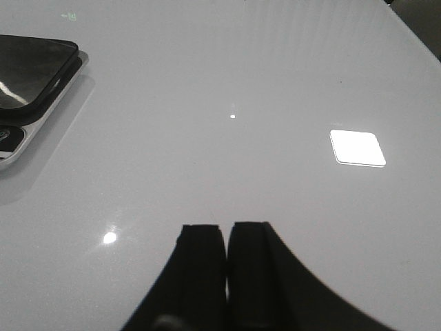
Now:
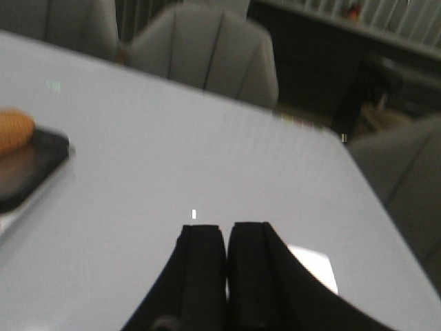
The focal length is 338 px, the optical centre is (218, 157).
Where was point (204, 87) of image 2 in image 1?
out of view
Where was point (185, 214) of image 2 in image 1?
[215, 103]
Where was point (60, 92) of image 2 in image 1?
out of view
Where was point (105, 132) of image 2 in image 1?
[116, 33]
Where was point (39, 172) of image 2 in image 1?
[53, 79]
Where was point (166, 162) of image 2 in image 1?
[186, 54]
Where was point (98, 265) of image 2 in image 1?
[135, 162]
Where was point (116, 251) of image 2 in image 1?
[149, 147]
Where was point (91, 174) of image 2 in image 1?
[110, 77]
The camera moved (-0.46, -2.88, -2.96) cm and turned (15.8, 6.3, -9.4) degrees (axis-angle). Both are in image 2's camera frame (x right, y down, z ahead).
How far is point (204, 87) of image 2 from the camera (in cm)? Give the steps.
Same point in image 1: out of view, so can't triangulate
Estimated depth ≈ 114.7 cm
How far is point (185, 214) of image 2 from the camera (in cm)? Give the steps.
Same point in image 1: (215, 103)
Lens distortion: small
Corrected for the turn = (215, 103) rotated by (-15.8, -6.3, 9.4) degrees = (179, 194)
Disparity in y = 194 - 214 = -20 px
Pixels from centre = 194 - 157 = 37 px
Depth = (focal length · move down - pixels from centre · move ahead) / disparity = (338 · (-2.88) - 37 · (-2.96)) / (-20) = (-973.44 - (-109.52)) / (-20) = -863.92 / (-20) = 43.2 cm
